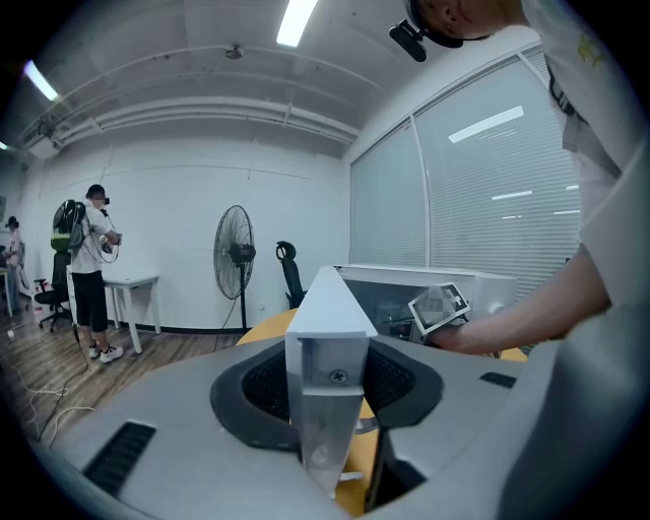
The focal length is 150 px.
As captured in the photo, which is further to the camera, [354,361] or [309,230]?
[309,230]

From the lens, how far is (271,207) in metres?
1.86

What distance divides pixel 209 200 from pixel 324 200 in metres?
1.52

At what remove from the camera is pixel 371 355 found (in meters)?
0.08

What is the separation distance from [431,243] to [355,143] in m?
1.79

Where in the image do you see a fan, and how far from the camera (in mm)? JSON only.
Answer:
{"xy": [235, 255], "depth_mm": 1167}

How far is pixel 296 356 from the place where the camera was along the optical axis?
0.242 ft

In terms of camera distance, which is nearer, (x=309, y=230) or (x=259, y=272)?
(x=259, y=272)

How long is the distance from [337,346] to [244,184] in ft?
7.23

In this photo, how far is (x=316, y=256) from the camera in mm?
2054

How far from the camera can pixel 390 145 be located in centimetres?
132.4

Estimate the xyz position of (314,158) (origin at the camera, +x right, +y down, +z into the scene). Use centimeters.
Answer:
(-18.8, -152.8, 210.2)

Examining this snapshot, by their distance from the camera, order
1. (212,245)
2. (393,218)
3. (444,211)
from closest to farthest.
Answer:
1. (444,211)
2. (393,218)
3. (212,245)

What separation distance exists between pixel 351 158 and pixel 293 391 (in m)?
2.46

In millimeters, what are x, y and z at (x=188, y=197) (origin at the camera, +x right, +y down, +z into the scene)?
(-1703, -759, 1443)

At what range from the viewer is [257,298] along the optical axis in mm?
1777

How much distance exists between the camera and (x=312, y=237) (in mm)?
2041

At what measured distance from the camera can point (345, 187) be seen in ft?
6.92
